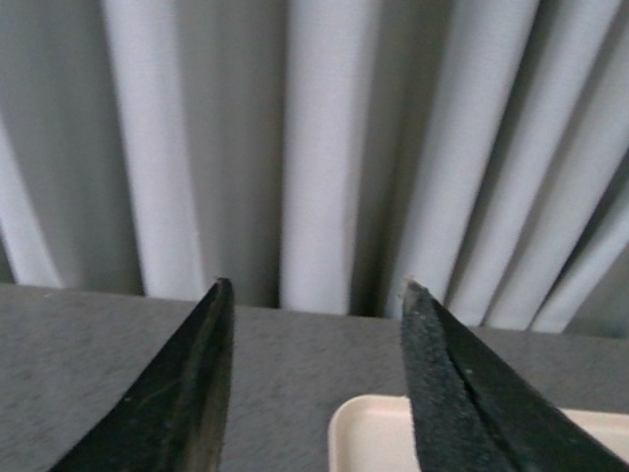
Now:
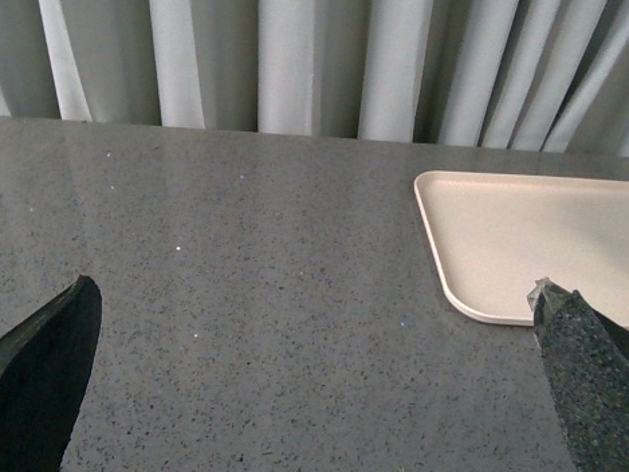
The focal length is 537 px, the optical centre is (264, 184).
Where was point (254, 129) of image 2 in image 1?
[137, 282]
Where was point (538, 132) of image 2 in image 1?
[524, 307]
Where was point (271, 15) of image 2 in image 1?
[131, 154]
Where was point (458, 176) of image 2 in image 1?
[402, 399]
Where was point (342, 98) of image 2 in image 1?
[251, 251]
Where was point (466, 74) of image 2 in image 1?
[417, 236]
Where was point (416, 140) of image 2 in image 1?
[357, 301]
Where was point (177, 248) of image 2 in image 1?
out of view
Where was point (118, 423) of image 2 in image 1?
out of view
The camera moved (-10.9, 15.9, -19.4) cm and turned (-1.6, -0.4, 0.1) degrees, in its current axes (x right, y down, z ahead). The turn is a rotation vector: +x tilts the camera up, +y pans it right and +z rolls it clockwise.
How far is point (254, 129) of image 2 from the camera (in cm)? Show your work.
Match in image 1: (137, 282)
Lens distortion: small
With the camera's turn undone = (137, 282) rotated by (1.6, 0.4, -0.1) degrees = (142, 267)
Shift in y = 267 - 129 = 138 px
Pixels from centre = 267 - 184 = 83 px
Depth = (focal length * move down - pixels from centre * move ahead) / shift = (537 * 15.9 - 83 * (-19.4)) / 138 = (8538.3 - (-1610.2)) / 138 = 10148.5 / 138 = 73.5 cm
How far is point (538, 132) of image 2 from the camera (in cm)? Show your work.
Match in image 1: (524, 307)
Lens distortion: small
With the camera's turn undone = (524, 307) rotated by (1.6, 0.4, -0.1) degrees = (527, 291)
Shift in y = 291 - 132 = 159 px
Pixels from centre = 291 - 184 = 107 px
Depth = (focal length * move down - pixels from centre * move ahead) / shift = (537 * 15.9 - 107 * (-19.4)) / 159 = (8538.3 - (-2075.8)) / 159 = 10614.1 / 159 = 66.8 cm
